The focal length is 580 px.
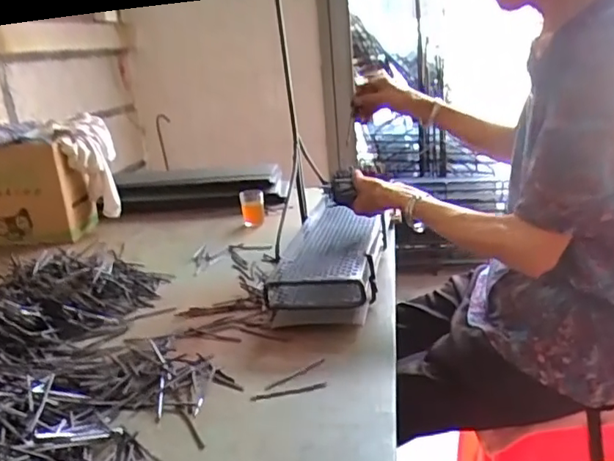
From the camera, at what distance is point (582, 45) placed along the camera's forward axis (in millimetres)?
611

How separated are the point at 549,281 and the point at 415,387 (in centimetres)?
24.6

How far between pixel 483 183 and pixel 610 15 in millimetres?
2037

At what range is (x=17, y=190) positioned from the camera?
4.582 feet

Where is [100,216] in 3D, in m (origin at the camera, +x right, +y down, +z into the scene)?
(-0.551, -0.038, 1.544)

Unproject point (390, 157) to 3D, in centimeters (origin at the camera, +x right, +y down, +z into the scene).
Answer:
(41.6, -36.2, 286.7)

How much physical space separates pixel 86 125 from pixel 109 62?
3.566ft

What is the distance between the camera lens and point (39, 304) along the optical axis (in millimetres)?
888

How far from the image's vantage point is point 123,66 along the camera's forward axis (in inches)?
94.87

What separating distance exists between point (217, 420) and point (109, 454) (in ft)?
0.397

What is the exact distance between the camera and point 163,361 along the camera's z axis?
31.09 inches

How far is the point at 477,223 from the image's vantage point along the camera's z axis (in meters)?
0.843

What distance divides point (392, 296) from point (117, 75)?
190.9 centimetres

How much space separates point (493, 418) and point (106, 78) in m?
2.051

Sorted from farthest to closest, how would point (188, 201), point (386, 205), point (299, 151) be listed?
point (188, 201) → point (299, 151) → point (386, 205)

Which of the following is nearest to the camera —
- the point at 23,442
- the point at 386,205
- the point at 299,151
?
the point at 23,442

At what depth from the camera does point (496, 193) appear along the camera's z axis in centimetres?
248.2

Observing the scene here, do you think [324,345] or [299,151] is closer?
[324,345]

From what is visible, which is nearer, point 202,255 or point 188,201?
point 202,255

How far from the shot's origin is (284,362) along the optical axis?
30.97 inches

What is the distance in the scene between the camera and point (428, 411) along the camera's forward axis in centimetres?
85.3

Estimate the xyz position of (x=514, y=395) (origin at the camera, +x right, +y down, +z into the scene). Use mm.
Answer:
(300, 238, 831)
